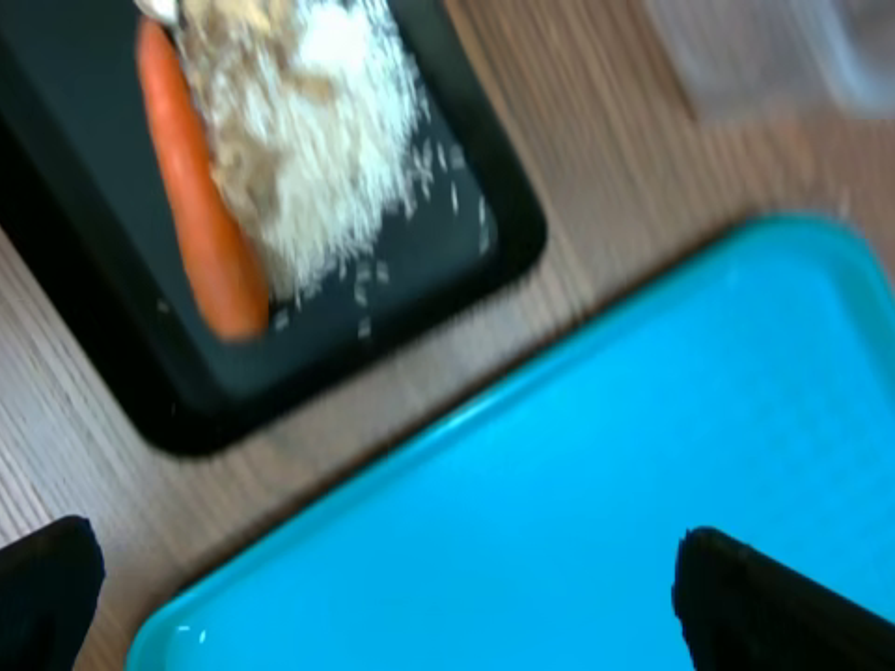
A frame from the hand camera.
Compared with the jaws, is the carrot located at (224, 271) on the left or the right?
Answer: left
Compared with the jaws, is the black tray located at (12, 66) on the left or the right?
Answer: left
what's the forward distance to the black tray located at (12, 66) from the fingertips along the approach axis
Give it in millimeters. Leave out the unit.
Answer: 208
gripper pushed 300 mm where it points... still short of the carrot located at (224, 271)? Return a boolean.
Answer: False
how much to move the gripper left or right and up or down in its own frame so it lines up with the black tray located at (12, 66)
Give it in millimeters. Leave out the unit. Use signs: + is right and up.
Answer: [-161, 64]
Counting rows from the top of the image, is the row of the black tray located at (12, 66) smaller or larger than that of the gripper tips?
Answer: Smaller
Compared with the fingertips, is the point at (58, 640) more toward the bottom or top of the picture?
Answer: Bottom
